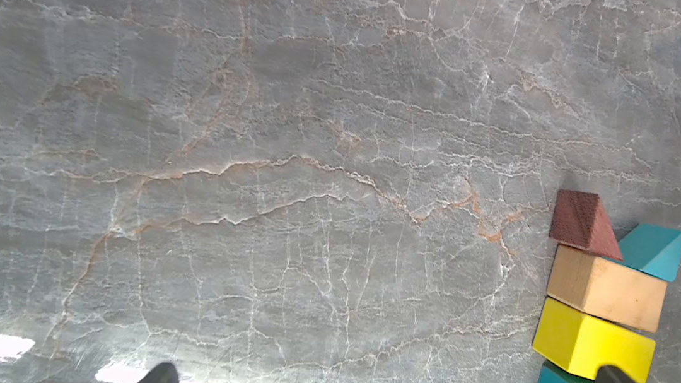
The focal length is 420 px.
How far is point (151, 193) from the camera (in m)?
0.176
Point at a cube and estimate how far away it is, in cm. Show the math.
Position in the image: (582, 342)
Endpoints: (538, 326), (648, 371)
Span in the image = √((648 − 538)² + (371 − 326)²) = 119 px
True span ≈ 6.4 cm
Depth = focal length × true span ÷ span in the image = 420 × 6.4 ÷ 119 = 22.6 cm
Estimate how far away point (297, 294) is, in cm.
19.8
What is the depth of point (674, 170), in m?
0.290
